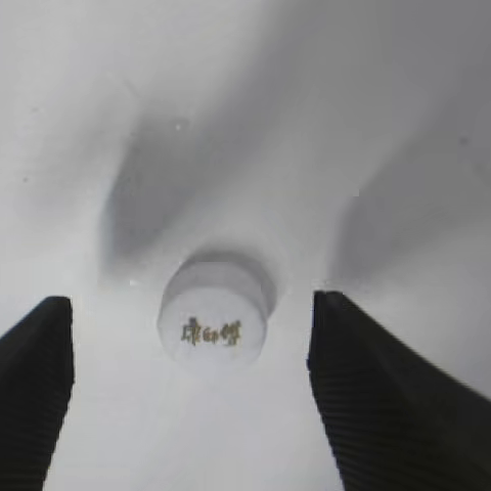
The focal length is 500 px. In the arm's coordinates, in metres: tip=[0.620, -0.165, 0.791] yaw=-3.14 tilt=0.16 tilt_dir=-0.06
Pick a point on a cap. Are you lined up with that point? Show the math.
Cap: pixel (213, 323)
Spot straight below the gripper: (197, 313)
Offset right in the image ~ 0.004 m
Offset up in the image ~ -0.003 m
Image right, in the arm's axes = (cos(yaw), sin(yaw)) = (cos(-3.14), sin(-3.14)) = (-1.000, -0.002)
Image up, in the arm's axes = (-sin(yaw), cos(yaw)) = (0.002, -1.000)
Move = offset right * image right + offset up * image up = 0.004 * (-1.000, -0.002) + (-0.003) * (0.002, -1.000) = (-0.004, 0.003) m
Target = tip + move = (0.620, -0.165) + (-0.004, 0.003) = (0.616, -0.162) m
Distance to move = sqrt((-0.004)**2 + 0.003**2) = 0.005 m
Lined up (within 0.02 m)? 0.005 < 0.02, so yes
